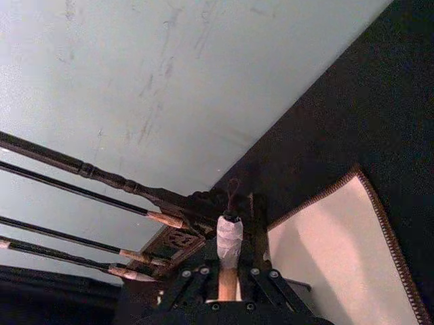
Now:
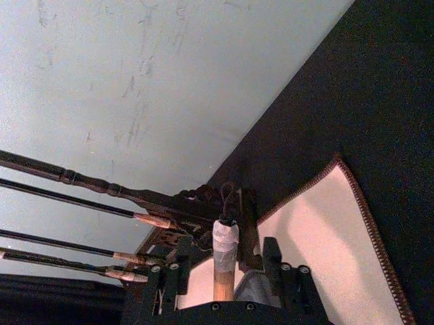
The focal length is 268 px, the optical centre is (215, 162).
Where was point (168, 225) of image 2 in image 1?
[180, 225]
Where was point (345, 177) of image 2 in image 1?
[364, 188]
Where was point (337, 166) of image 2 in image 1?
[356, 176]
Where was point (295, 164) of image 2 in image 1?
[310, 172]
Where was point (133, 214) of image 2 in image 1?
[147, 212]
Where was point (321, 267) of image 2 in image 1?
[333, 275]
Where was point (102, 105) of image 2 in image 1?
[117, 101]
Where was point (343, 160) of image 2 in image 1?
[362, 171]
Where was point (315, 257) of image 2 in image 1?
[328, 265]
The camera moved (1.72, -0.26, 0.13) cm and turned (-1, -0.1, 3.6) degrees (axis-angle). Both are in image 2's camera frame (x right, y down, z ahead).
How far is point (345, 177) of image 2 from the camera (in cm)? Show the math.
Match in image 1: (364, 188)
Lens distortion: small
Corrected for the turn = (364, 188) rotated by (1, 0.1, -3.6) degrees = (366, 174)
Parallax in x = 366 - 345 = 21 px
Pixels from centre = 366 - 215 = 151 px
Depth = (focal length * move right - pixels from centre * move ahead) / parallax = (268 * 1.72 - 151 * 0.13) / 21 = (460.96 - 19.63) / 21 = 441.33 / 21 = 21.0 cm
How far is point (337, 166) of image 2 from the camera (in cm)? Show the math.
Match in image 1: (356, 176)
Lens distortion: small
Corrected for the turn = (356, 176) rotated by (1, 0.1, -3.6) degrees = (357, 162)
Parallax in x = 357 - 337 = 20 px
Pixels from centre = 357 - 215 = 142 px
Depth = (focal length * move right - pixels from centre * move ahead) / parallax = (268 * 1.72 - 142 * 0.13) / 20 = (460.96 - 18.46) / 20 = 442.5 / 20 = 22.1 cm
